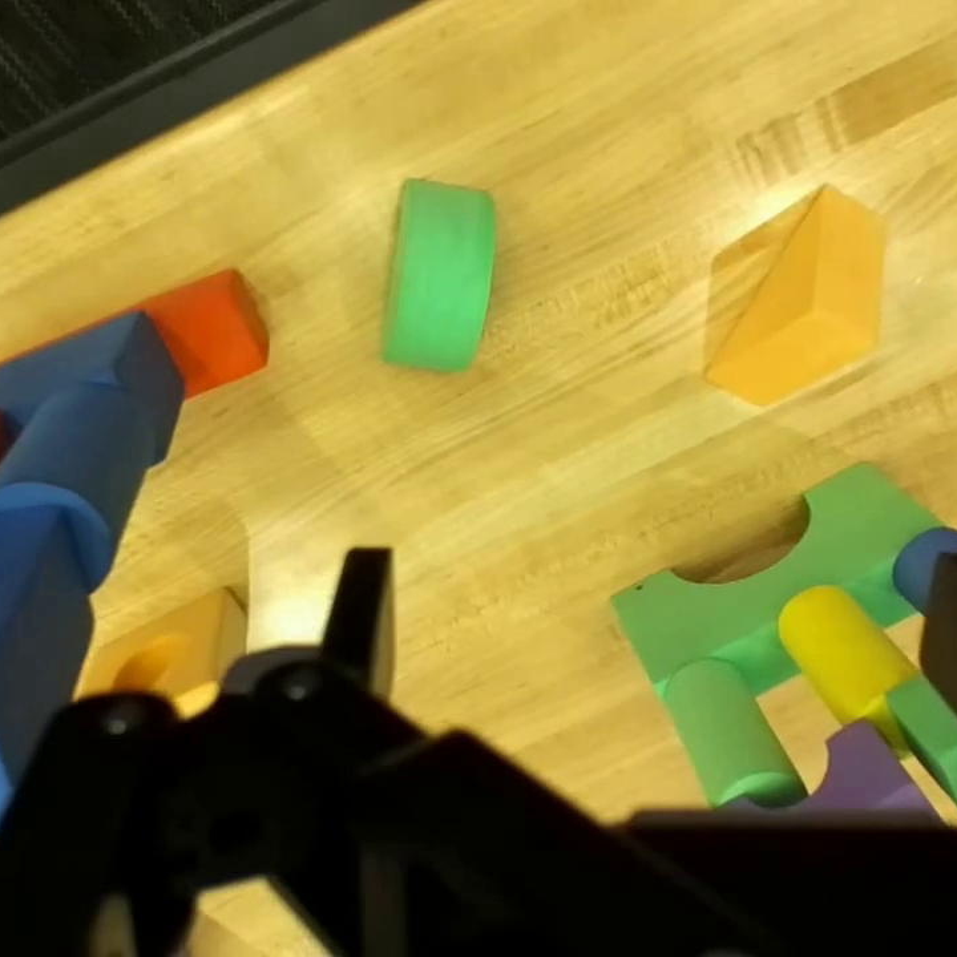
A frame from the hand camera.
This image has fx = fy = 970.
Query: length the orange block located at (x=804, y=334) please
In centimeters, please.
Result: 10.0 centimeters
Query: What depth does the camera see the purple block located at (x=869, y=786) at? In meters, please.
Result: 0.349 meters
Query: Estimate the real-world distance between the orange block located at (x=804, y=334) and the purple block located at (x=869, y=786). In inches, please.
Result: 7.5 inches
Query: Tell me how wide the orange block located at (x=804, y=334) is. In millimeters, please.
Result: 59 millimeters
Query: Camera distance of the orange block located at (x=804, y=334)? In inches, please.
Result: 16.8 inches
